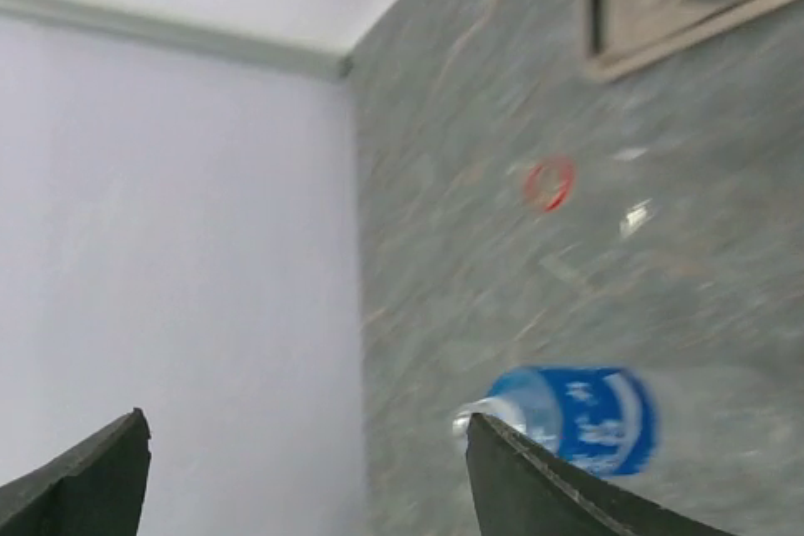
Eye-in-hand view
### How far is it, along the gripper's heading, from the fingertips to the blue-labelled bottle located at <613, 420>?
3.7 in

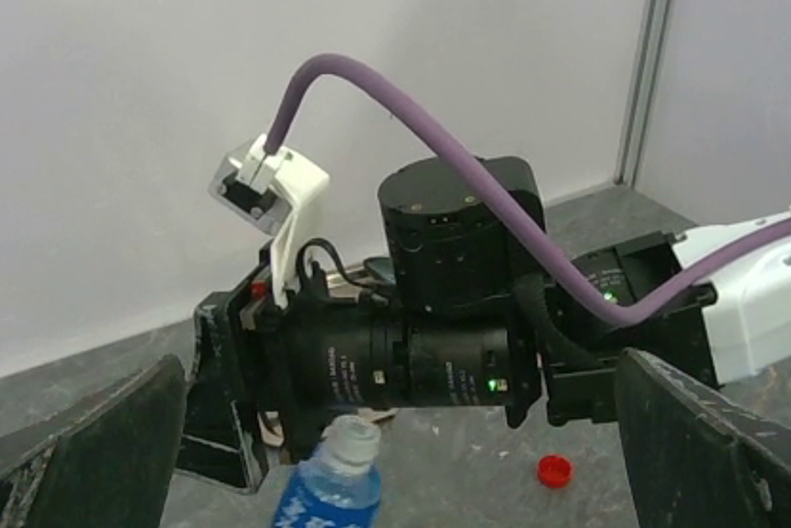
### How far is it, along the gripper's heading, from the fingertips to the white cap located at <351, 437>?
3.8 in

